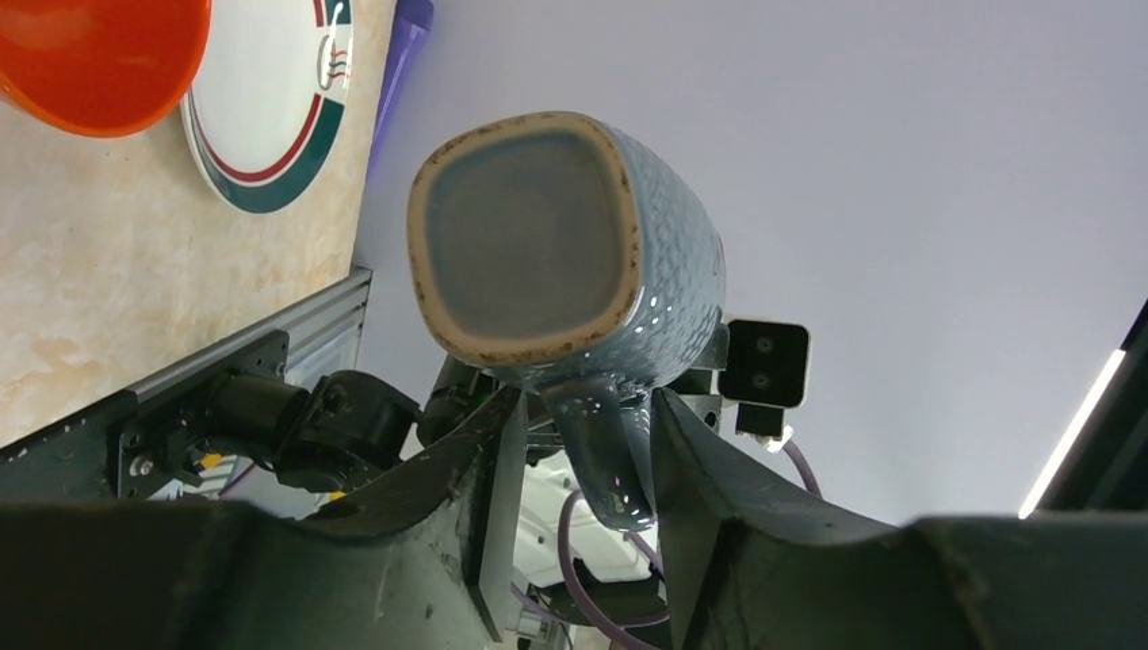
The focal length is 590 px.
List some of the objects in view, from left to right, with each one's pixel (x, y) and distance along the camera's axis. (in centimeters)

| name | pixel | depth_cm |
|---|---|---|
| orange bowl | [92, 68] | 23.5 |
| white plate | [261, 113] | 40.5 |
| purple plastic utensil | [389, 92] | 65.0 |

